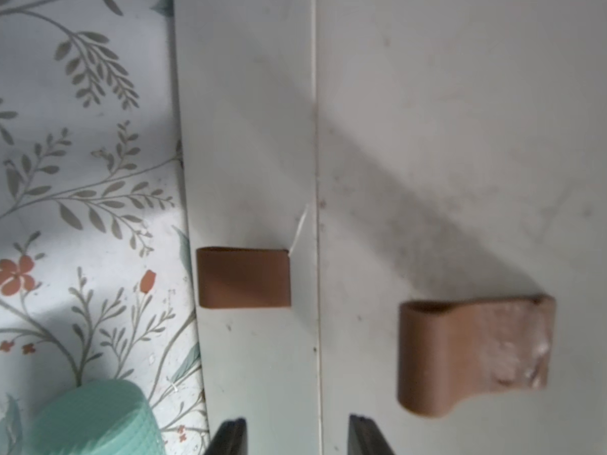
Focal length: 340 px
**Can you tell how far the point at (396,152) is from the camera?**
About 8.5 cm

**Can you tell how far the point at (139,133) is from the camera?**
About 14.5 cm

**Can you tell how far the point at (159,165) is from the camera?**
About 15.2 cm

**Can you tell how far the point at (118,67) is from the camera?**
About 13.7 cm

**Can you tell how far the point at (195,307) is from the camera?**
About 17.1 cm

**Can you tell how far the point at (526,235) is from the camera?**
About 7.1 cm

